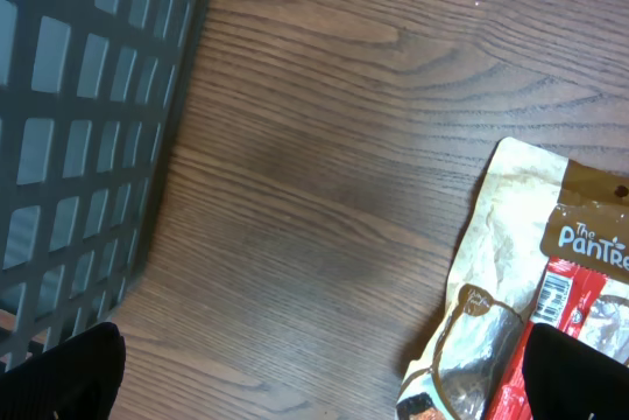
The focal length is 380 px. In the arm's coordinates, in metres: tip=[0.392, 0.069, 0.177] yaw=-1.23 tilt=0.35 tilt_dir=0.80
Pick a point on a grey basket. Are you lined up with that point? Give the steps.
Grey basket: pixel (64, 81)
Going straight down, the gripper lands at: (355, 221)
Offset right in the picture: about -0.102 m
Offset up in the picture: about 0.073 m
Picture right, in the arm's axes = (cos(yaw), sin(yaw)) = (cos(-1.23), sin(-1.23)) = (0.334, -0.942)
Picture up, in the arm's axes = (-sin(yaw), cos(yaw)) = (0.942, 0.334)
Move = offset right * picture right + offset up * picture up = -0.102 * (0.334, -0.942) + 0.073 * (0.942, 0.334) = (0.035, 0.120) m
Target = tip + move = (0.392, 0.069) + (0.035, 0.120) = (0.427, 0.189) m
Distance to move = sqrt(0.035^2 + 0.120^2) = 0.125 m
Lined up (within 0.02 m)? 0.125 >= 0.02, so no
